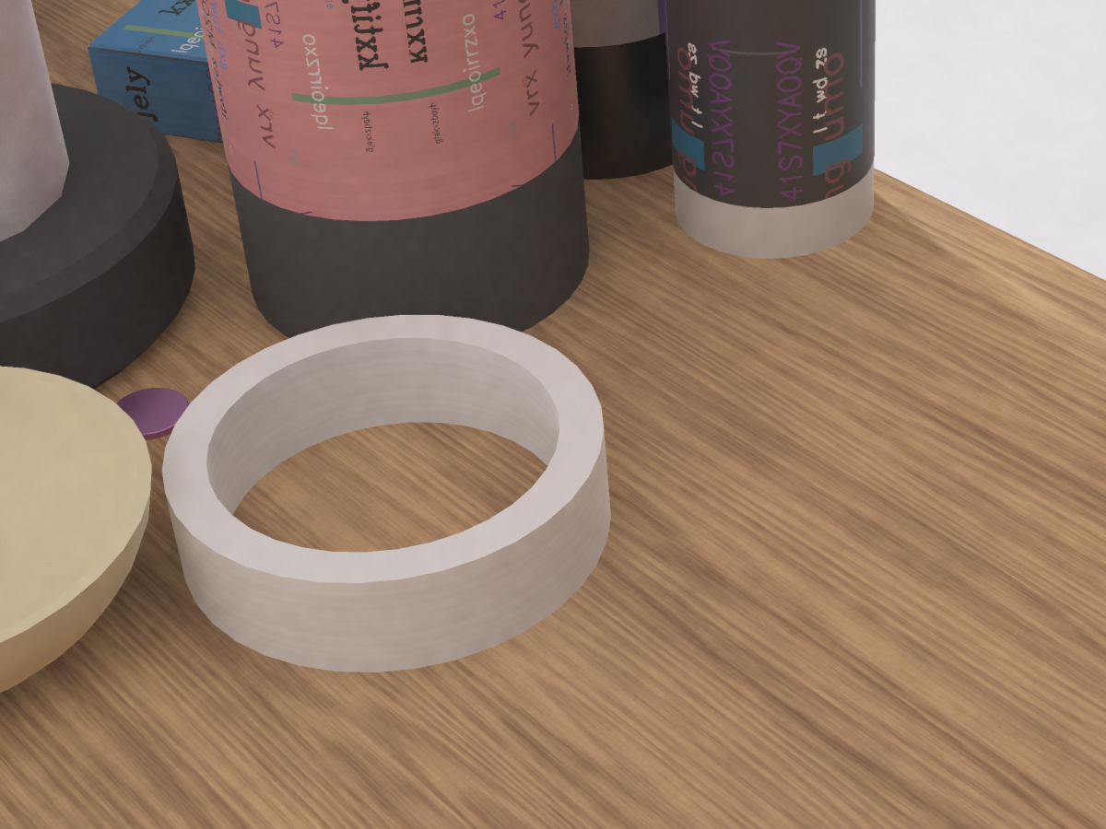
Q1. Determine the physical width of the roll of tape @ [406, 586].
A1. The roll of tape @ [406, 586] has a width of 0.091 m.

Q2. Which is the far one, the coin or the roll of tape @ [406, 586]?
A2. Out of the coin and the roll of tape @ [406, 586], the one further from the camera is the coin.

